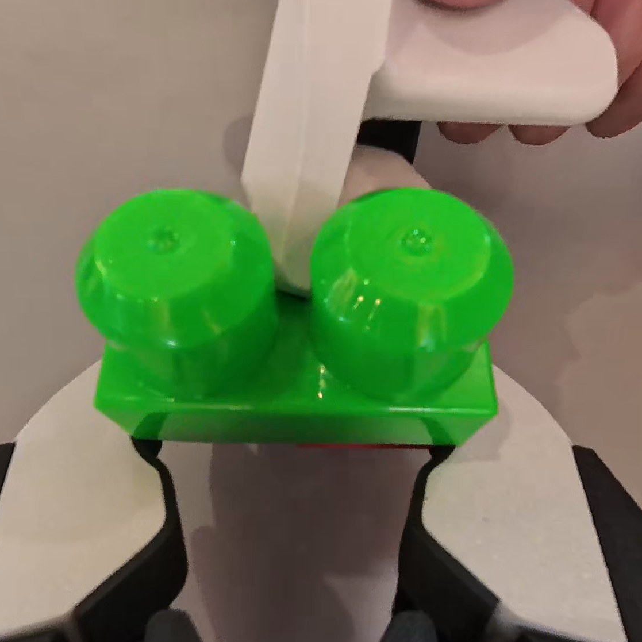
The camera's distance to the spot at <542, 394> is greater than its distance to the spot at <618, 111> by 4.1 cm.
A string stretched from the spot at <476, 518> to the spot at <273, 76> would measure 7.5 cm.
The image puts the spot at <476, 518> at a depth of 7.1 cm.
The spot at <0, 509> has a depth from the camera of 6.8 cm.
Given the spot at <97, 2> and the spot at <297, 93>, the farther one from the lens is the spot at <97, 2>.
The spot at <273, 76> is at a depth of 7.6 cm.
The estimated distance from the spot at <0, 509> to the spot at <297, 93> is 7.9 cm.
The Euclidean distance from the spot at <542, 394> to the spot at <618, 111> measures 9.3 cm.
